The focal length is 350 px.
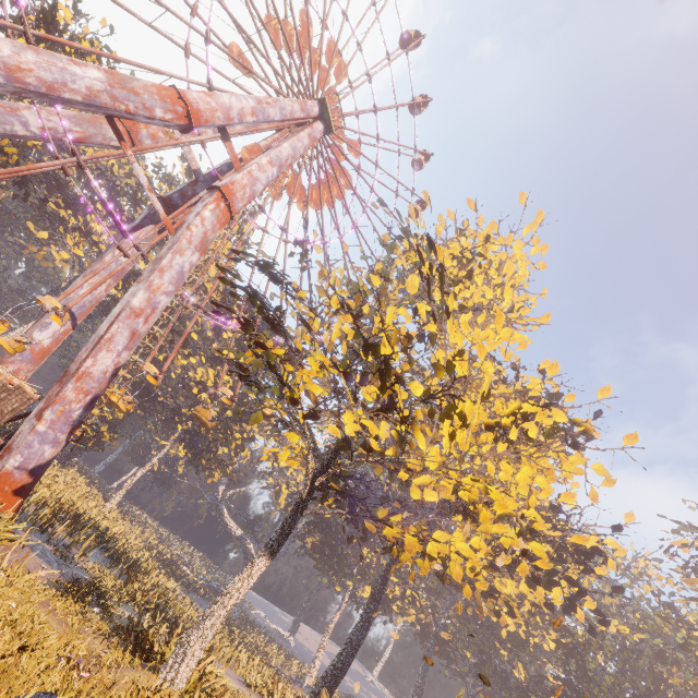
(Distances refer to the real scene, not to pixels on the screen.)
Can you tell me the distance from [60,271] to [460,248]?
186ft

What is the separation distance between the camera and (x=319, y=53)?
27.5m

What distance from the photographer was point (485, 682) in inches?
397

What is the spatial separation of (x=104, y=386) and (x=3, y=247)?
66720mm

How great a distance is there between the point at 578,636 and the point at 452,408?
1740 inches

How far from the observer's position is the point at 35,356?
18.1 metres

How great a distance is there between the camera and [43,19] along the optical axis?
807 inches

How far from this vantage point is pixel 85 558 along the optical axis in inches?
693

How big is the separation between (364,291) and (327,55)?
886 inches

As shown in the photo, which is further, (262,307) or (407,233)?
(407,233)

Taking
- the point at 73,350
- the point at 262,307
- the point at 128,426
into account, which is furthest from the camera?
the point at 73,350

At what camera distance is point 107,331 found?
1434 cm

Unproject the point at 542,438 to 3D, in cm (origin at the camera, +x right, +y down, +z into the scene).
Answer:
(1639, 762, 2955)

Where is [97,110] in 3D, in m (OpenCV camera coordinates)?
(-9.89, -9.37, 13.73)

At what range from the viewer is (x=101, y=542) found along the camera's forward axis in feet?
82.2

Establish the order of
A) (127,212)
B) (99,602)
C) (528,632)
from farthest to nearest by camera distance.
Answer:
(127,212)
(528,632)
(99,602)

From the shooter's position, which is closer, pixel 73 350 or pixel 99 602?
pixel 99 602

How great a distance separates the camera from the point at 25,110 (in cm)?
1614

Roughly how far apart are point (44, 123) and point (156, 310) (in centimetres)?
958

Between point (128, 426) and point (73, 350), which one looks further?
point (73, 350)

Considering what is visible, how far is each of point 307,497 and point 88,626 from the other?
7755 millimetres

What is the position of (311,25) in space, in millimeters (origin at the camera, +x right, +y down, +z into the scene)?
(-2616, -22484, 24266)

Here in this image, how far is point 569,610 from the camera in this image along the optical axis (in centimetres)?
2250
